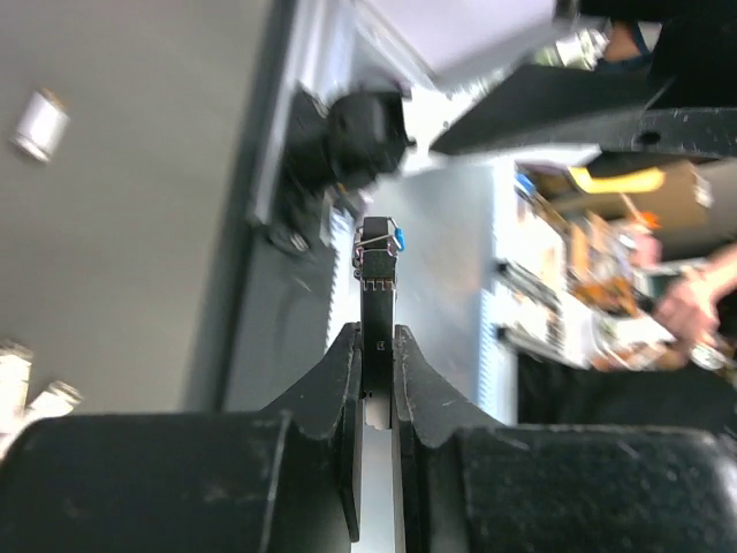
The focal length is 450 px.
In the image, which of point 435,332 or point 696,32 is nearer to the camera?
point 696,32

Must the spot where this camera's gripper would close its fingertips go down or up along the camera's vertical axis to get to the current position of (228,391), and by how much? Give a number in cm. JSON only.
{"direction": "down", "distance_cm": 8.6}

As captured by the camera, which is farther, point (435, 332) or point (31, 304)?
point (435, 332)

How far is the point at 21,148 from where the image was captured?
1.032 ft

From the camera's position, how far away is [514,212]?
38.75 inches

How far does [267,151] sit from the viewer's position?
1.575 ft

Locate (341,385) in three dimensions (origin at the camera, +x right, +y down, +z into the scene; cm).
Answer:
(-0.7, 2.3, 9.4)

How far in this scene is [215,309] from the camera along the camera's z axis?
418 mm

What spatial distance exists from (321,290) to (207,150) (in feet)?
0.63

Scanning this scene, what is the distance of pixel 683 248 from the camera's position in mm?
3232

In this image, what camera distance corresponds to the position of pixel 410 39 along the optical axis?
71.7 cm

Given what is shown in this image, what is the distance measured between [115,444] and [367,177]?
0.40m

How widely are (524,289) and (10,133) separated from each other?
0.85 meters

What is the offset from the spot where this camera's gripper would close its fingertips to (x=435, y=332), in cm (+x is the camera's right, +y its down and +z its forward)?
(9.3, 6.5, 54.1)

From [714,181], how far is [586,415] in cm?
297.6

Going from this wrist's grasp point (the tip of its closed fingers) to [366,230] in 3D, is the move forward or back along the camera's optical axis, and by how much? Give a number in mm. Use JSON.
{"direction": "back", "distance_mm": 46}

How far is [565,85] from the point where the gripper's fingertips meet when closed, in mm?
122

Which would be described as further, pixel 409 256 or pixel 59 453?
pixel 409 256

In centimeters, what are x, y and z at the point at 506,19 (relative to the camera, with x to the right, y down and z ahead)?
(19.6, -38.4, 66.2)

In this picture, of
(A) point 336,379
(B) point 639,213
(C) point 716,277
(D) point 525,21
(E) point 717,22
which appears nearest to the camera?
(A) point 336,379

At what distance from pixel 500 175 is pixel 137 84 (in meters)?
0.74

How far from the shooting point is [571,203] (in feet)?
9.31

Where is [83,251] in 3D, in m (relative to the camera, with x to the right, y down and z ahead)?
(-0.220, -0.019, 0.337)

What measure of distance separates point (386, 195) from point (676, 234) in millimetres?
3403

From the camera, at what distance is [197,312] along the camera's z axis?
402 millimetres

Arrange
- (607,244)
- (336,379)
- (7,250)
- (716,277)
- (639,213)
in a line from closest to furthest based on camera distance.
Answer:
(336,379) < (7,250) < (716,277) < (607,244) < (639,213)

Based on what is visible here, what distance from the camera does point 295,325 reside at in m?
0.48
